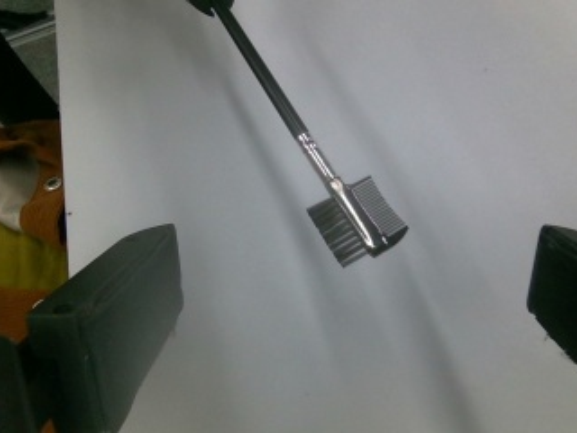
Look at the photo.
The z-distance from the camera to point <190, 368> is 7.0 inches.
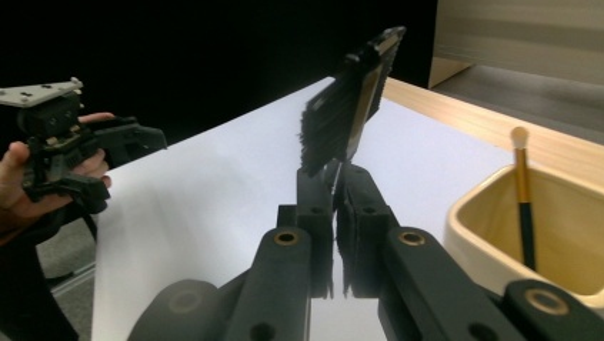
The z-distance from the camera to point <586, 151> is 14.8 inches.
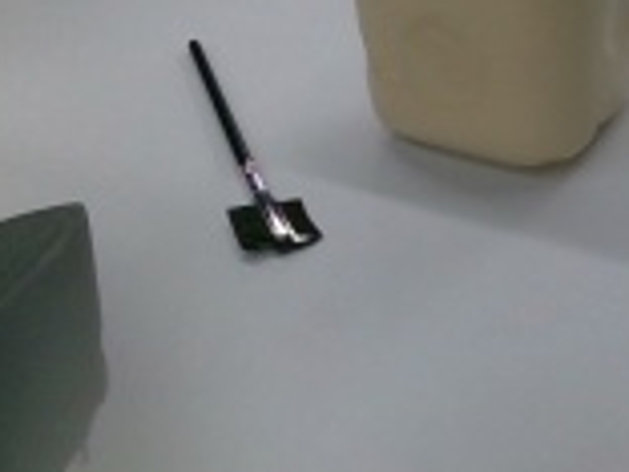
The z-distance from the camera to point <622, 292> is 9.3 inches.
